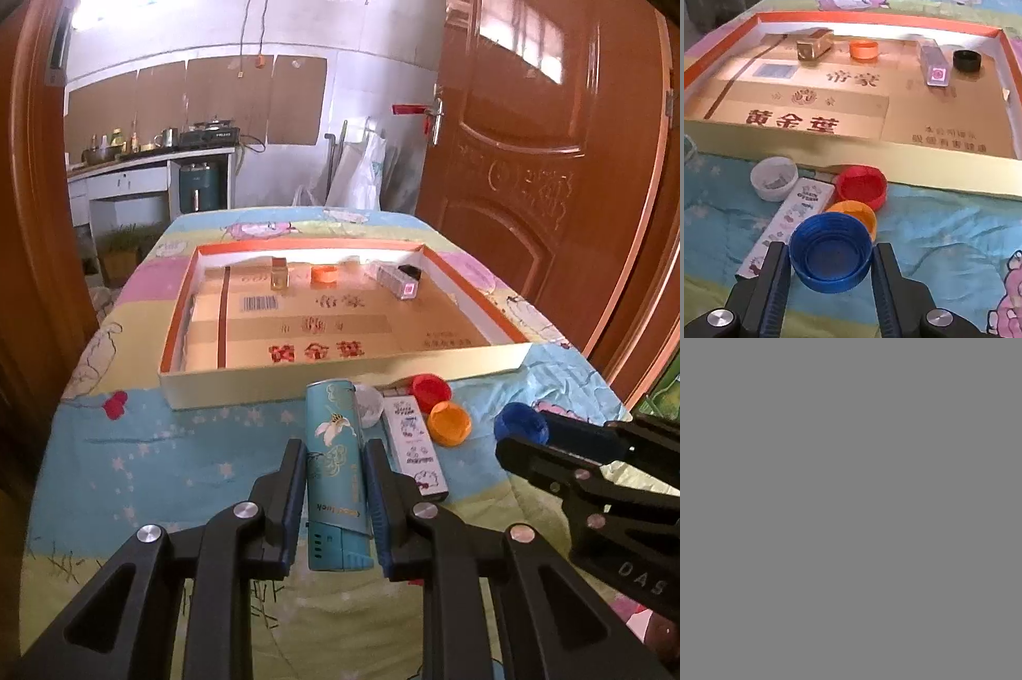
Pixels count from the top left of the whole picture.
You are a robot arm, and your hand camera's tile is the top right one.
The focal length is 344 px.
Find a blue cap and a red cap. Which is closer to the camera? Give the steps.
Blue cap: at (832, 252), depth ≈ 12.5 cm
Red cap: at (862, 186), depth ≈ 20.7 cm
Comparison: 12.5 < 20.7
Answer: blue cap
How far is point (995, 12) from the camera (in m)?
0.48
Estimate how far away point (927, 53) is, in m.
0.30
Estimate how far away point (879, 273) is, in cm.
9.8
